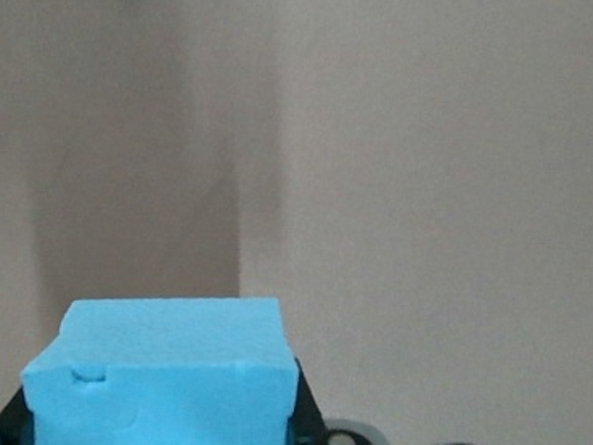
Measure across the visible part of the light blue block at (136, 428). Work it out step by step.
Real size ≈ 5.2 cm
Opposite edges: (36, 428), (286, 428)
Size in the image = 286 − 36 = 250 px
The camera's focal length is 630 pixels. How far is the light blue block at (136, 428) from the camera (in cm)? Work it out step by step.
Depth = focal length × real size ÷ size in the image = 630 × 5.2 ÷ 250 = 13.1 cm
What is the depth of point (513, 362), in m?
0.226
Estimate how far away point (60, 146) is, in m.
0.219
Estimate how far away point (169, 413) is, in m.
0.129
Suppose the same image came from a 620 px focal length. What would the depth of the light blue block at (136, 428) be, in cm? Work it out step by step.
Depth = focal length × real size ÷ size in the image = 620 × 5.2 ÷ 250 = 12.9 cm
